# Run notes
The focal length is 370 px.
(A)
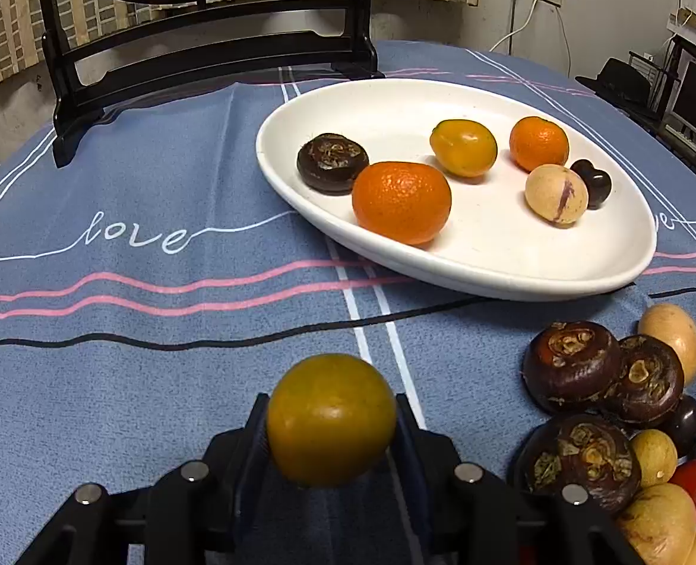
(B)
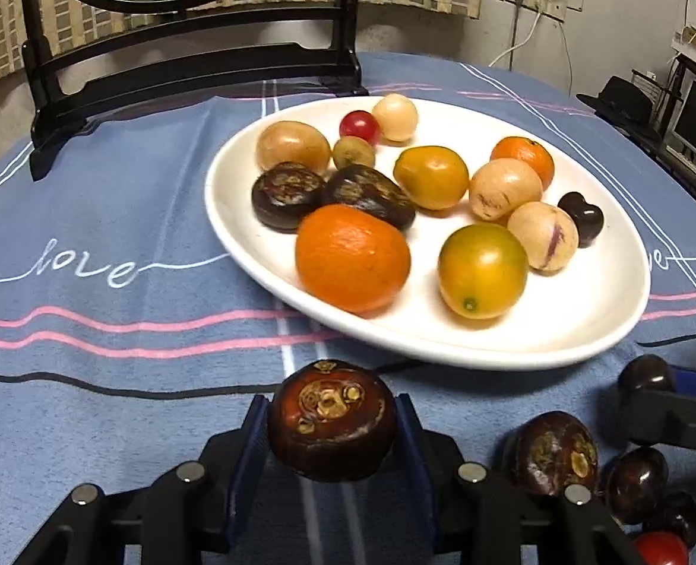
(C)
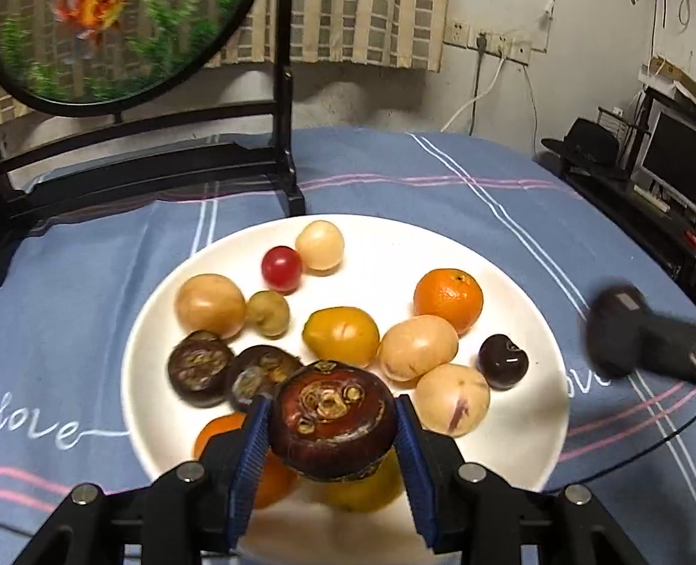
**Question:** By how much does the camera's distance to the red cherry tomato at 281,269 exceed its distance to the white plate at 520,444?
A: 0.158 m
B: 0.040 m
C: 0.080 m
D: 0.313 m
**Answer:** C

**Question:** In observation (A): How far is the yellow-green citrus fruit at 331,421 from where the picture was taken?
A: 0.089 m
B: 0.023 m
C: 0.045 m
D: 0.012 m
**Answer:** A

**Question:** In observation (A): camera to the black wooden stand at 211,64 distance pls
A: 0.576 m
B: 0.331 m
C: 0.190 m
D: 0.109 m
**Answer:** B

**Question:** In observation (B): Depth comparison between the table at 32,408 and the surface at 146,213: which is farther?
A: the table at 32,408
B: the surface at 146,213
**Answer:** B

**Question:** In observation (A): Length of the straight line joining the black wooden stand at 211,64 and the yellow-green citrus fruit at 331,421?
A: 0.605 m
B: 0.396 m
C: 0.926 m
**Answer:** B

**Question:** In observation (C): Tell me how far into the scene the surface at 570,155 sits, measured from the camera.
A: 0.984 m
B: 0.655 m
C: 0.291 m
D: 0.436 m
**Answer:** A

